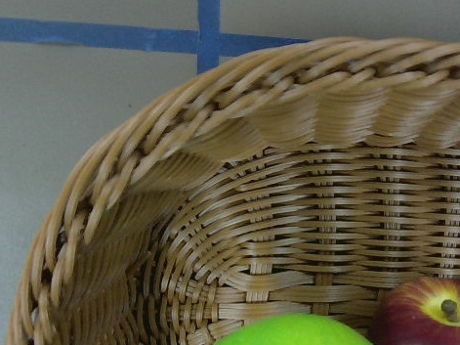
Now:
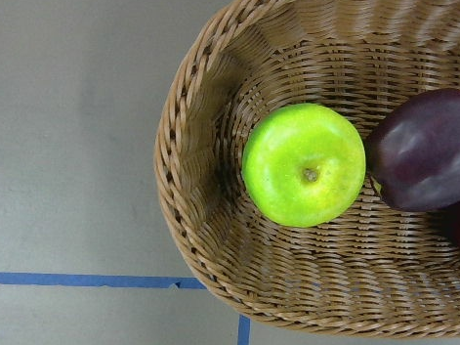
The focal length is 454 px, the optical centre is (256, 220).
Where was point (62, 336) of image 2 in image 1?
out of view
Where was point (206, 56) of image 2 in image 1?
[84, 214]
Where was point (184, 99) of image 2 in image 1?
[47, 287]
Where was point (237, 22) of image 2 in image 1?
[139, 154]
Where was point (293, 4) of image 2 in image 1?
[240, 116]
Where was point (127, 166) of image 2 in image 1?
[2, 337]
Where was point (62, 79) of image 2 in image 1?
out of view
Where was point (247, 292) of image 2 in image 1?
out of view
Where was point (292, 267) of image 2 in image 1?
out of view
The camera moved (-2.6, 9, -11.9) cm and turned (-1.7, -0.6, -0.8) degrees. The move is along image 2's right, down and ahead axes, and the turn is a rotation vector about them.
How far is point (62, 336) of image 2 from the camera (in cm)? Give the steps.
Match in image 1: out of view, so can't triangulate
Depth by eye ≈ 37.3 cm
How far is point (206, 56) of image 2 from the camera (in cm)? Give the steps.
Match in image 1: (84, 214)
Lens distortion: small
Corrected for the turn = (84, 214) rotated by (1.7, 0.6, 0.8) degrees = (89, 198)
Parallax in y = 198 − 56 = 142 px
Pixels from centre = 198 − 220 = -22 px
Depth = (focal length × move down − pixels from centre × move ahead) / parallax = (454 × 9 − (-22) × (-11.9)) / 142 = (4086 − 261.8) / 142 = 3824.2 / 142 = 26.9 cm
